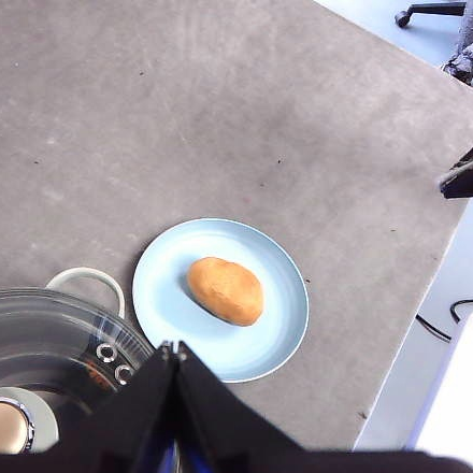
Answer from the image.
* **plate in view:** true
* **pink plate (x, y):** not in this picture
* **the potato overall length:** 3.5in
